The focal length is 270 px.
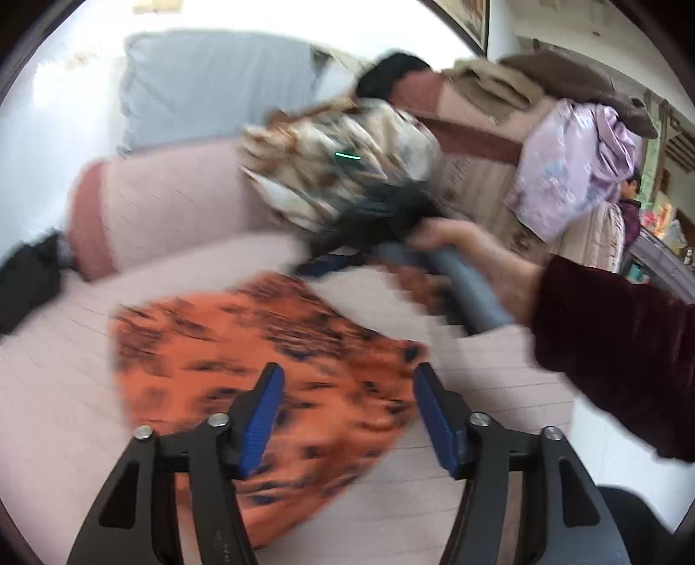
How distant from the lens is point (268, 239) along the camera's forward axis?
1.764 ft

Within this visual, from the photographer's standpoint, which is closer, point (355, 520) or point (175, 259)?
point (355, 520)

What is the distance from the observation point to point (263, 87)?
534 mm

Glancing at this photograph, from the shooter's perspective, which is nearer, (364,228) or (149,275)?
(364,228)

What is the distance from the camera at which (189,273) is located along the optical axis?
15.76 inches

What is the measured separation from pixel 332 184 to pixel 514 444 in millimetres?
536

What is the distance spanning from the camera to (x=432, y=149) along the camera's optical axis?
0.62 meters

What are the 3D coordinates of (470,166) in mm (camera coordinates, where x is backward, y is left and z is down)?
(-655, -360, -377)

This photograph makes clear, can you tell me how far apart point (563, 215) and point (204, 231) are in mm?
771

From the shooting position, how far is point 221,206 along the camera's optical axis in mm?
489

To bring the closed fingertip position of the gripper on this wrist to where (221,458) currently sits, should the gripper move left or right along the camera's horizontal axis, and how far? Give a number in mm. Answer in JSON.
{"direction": "left", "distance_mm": 35}

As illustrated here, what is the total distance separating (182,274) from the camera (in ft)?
1.29

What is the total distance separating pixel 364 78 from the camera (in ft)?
2.31

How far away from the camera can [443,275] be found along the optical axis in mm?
200

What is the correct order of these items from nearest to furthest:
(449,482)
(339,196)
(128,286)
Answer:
(449,482)
(128,286)
(339,196)

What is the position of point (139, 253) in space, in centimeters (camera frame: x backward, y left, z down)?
(-39.2, 39.2, -8.2)

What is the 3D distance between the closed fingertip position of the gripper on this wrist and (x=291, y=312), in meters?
0.17

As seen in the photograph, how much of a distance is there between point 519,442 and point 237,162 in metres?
0.62

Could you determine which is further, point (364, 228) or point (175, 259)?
point (175, 259)

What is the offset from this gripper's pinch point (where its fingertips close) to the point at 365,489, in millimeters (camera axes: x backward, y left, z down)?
(-49, -16, 124)

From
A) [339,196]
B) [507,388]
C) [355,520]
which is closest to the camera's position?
[355,520]

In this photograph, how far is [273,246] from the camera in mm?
510

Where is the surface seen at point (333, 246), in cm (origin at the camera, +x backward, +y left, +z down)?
(-22.1, 1.1, -4.1)

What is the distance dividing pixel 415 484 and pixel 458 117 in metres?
0.85

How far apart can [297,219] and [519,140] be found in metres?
0.62

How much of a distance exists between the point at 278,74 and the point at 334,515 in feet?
2.95

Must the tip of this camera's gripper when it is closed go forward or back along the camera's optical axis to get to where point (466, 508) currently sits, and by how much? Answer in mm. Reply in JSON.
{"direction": "back", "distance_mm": 86}
